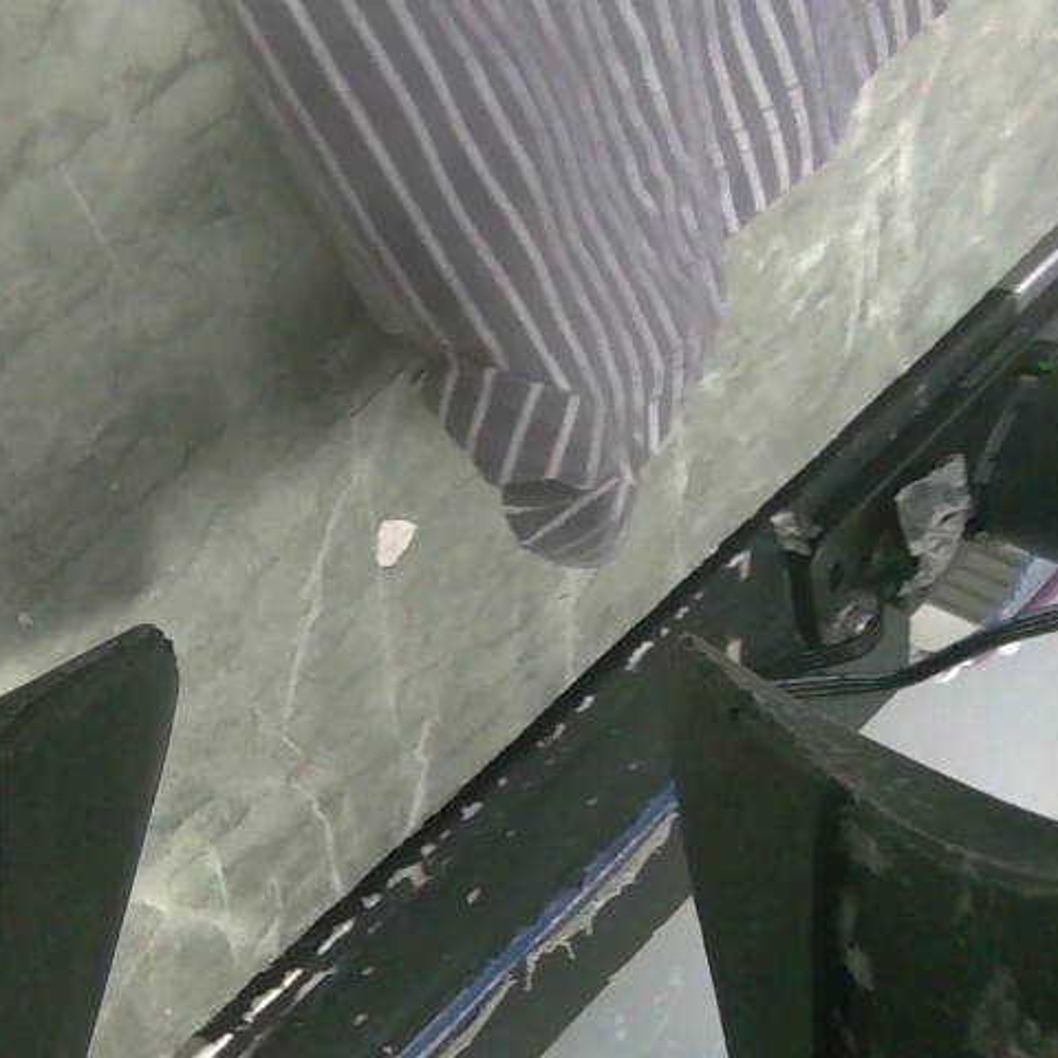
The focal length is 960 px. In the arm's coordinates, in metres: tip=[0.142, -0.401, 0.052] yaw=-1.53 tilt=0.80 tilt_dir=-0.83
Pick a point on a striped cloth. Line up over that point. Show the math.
Striped cloth: pixel (472, 166)
Spot straight below the gripper: (293, 562)
Offset right in the image ≈ 0.017 m
Offset up in the image ≈ 0.069 m
Image right, in the arm's axes = (cos(yaw), sin(yaw)) = (cos(-1.53), sin(-1.53)) = (0.041, -0.999)
Image up, in the arm's axes = (-sin(yaw), cos(yaw)) = (0.999, 0.041)
Move = offset right × image right + offset up × image up = 0.017 × (0.041, -0.999) + 0.069 × (0.999, 0.041) = (0.070, -0.014) m
New position = tip + move = (0.142, -0.401) + (0.070, -0.014) = (0.212, -0.415) m
Distance to move = √(0.070² + (-0.014)²) = 0.071 m
Lined up before moving (within 0.02 m)? 0.071 ≥ 0.02, so no
